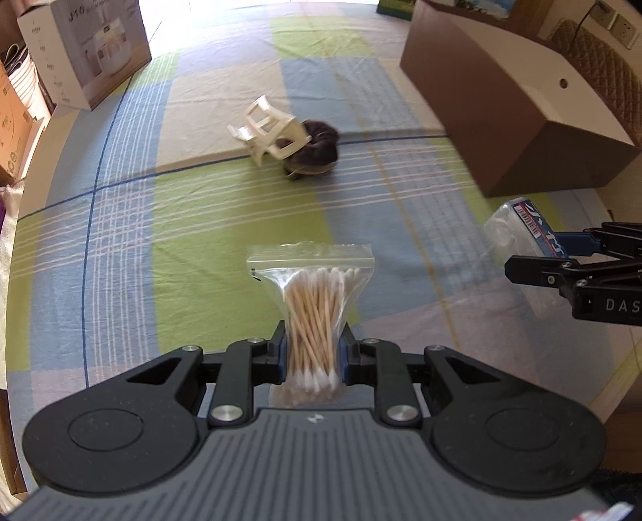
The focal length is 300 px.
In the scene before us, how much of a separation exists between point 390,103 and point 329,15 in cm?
30.4

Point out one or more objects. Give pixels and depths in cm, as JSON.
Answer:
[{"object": "checked blue-and-green cloth", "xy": [193, 225], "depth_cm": 23.6}]

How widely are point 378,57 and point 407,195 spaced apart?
263 millimetres

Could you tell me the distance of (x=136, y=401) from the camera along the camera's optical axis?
0.06 metres

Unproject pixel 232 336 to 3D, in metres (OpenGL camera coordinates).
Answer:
(-0.058, -0.057, -0.199)

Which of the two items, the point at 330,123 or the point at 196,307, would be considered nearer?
the point at 196,307

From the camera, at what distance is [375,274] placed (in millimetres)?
229

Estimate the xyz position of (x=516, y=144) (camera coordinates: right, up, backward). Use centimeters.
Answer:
(18.0, 9.9, -21.1)

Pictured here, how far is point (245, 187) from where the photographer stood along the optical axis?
255 mm

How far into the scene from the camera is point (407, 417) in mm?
59

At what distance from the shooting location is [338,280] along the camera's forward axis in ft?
0.50

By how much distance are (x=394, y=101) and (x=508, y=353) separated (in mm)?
306

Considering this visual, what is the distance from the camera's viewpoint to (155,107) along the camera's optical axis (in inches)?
11.50

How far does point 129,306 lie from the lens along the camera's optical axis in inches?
7.85

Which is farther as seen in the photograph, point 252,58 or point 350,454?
point 252,58

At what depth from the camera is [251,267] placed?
6.22 inches

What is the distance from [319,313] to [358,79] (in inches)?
12.97

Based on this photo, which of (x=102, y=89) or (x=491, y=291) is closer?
(x=491, y=291)
